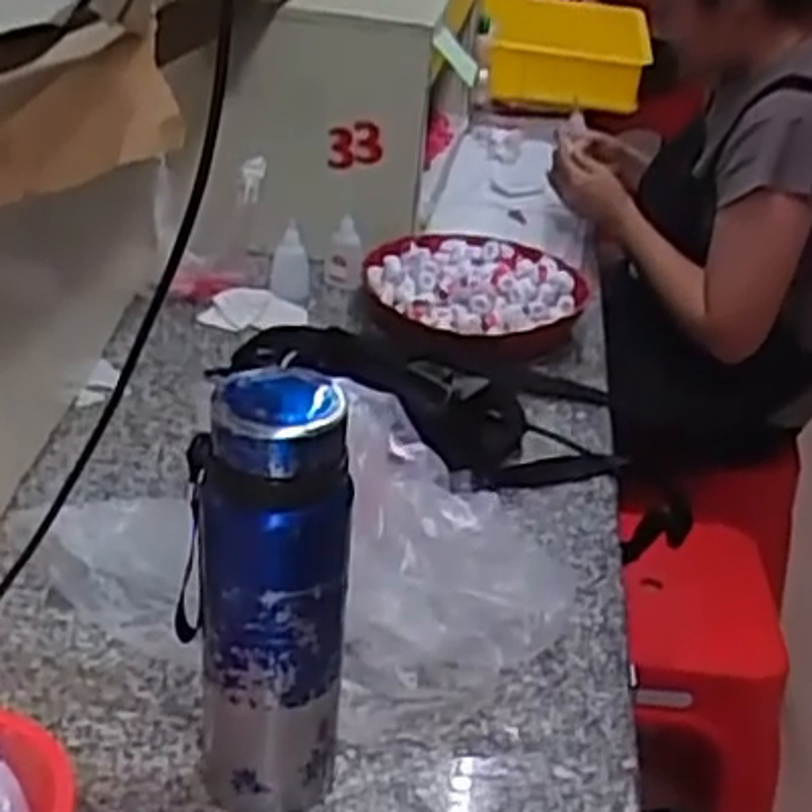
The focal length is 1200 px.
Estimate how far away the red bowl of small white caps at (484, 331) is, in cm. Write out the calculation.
Edge pixels: (362, 280), (584, 309)
Real size: about 23.4 cm
Size in pixels = sqrt((584 - 362)^2 + (309 - 280)^2) = 224 px
Depth = focal length * real size / size in pixels = 1200 * 23.4 / 224 = 125.4 cm
